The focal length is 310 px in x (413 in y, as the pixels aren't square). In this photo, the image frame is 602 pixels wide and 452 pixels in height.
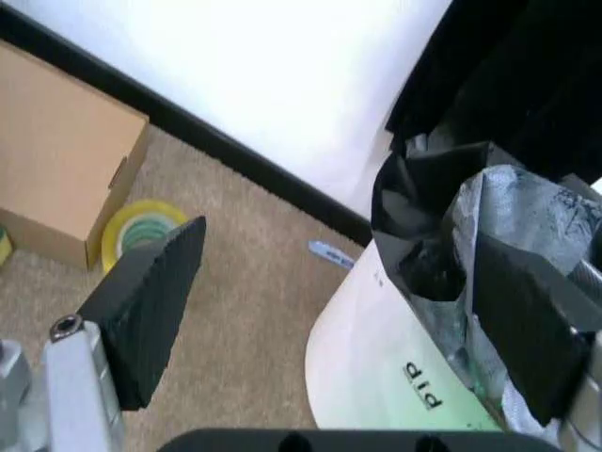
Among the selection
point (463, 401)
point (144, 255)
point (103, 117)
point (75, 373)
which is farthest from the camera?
point (103, 117)

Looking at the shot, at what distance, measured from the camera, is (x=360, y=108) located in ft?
1.650

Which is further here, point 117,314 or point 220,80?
point 220,80

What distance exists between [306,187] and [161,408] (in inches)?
14.70

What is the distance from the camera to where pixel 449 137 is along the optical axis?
0.441 m

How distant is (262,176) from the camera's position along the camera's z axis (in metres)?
0.586

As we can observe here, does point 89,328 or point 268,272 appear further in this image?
point 268,272

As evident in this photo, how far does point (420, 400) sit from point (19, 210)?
447mm

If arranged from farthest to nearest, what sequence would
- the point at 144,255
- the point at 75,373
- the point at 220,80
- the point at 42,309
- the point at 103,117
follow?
the point at 220,80, the point at 103,117, the point at 42,309, the point at 144,255, the point at 75,373

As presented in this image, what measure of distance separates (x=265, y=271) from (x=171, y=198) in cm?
17.6

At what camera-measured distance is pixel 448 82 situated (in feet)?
1.356

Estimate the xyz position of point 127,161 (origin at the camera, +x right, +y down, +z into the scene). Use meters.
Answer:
(-0.239, -0.070, 0.418)

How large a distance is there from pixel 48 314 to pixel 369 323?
364mm

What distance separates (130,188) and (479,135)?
51.2 centimetres

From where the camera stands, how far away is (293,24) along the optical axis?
438 mm

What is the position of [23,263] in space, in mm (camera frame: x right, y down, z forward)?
(-321, 29, 350)

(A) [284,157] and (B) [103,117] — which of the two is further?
(A) [284,157]

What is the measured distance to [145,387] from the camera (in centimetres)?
8.3

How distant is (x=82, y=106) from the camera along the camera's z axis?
410mm

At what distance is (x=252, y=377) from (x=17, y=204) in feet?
1.030

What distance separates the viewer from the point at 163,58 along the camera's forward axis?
1.616ft

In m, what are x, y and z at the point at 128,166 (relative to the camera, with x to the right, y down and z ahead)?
(-0.242, -0.067, 0.426)

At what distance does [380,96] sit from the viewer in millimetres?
486
